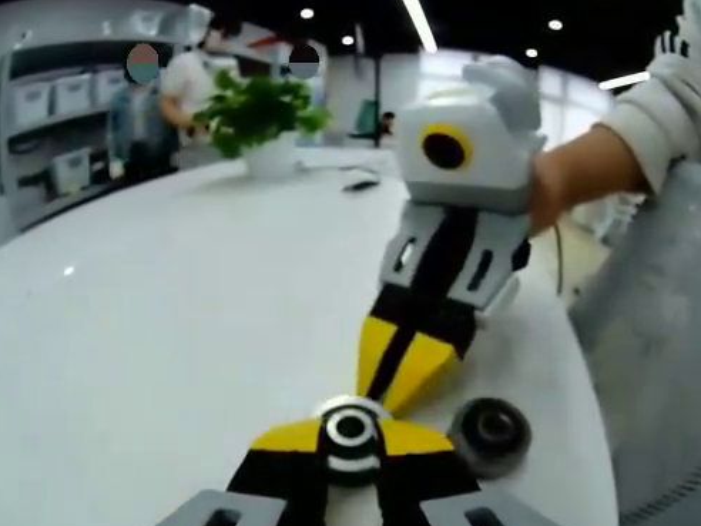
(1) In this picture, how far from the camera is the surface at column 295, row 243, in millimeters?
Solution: About 357 mm.
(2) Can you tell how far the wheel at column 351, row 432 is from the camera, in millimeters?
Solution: Its depth is about 112 mm.
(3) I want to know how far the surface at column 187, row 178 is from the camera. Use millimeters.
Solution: 880 mm or so.
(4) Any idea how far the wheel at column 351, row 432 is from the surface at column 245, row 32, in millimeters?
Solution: Looks like 4287 mm.
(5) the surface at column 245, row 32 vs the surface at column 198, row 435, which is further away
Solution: the surface at column 245, row 32
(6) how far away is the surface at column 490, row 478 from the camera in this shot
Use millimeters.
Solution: About 105 mm.
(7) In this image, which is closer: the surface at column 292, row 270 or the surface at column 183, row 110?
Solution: That would be the surface at column 292, row 270.
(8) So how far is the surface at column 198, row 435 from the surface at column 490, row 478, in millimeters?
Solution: About 147 mm apart.
